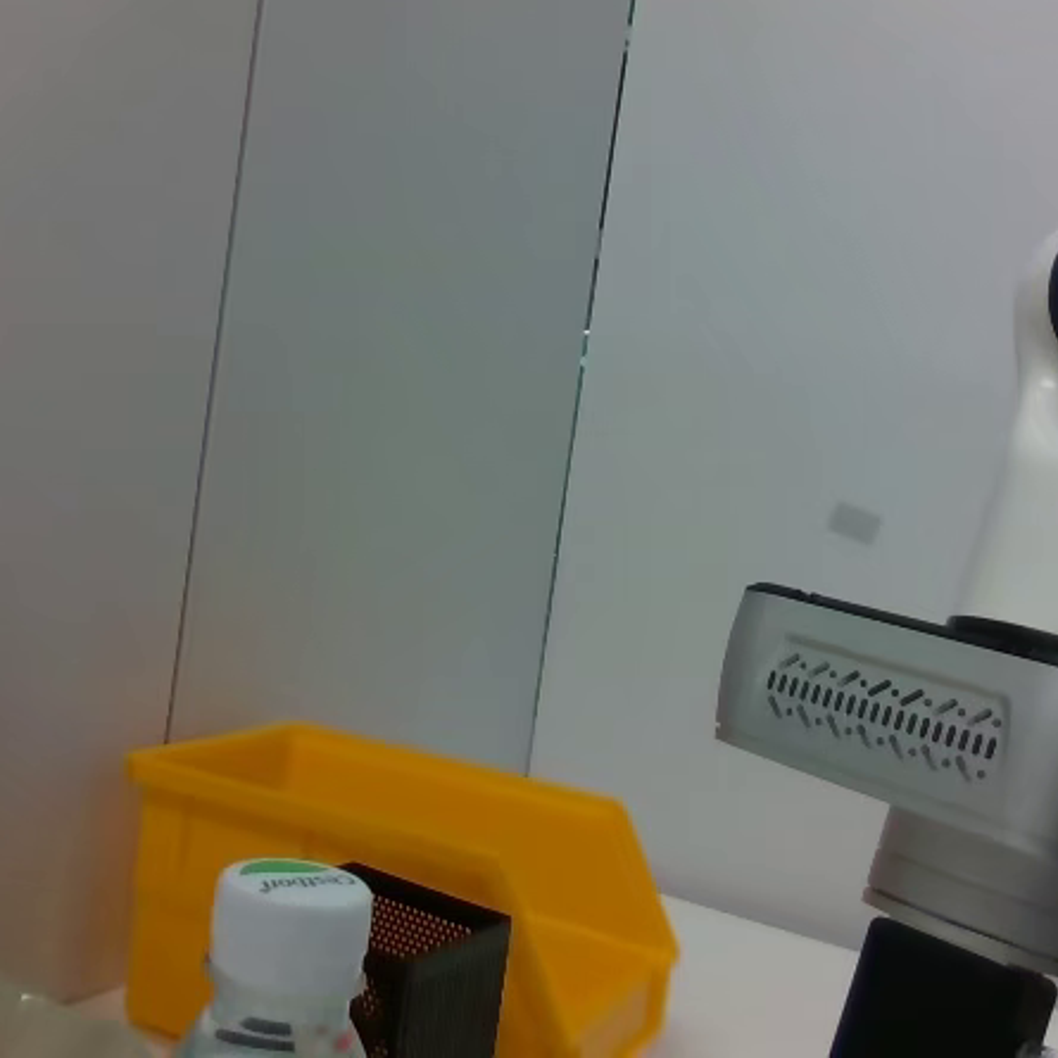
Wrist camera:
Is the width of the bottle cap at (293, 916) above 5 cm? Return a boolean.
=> False
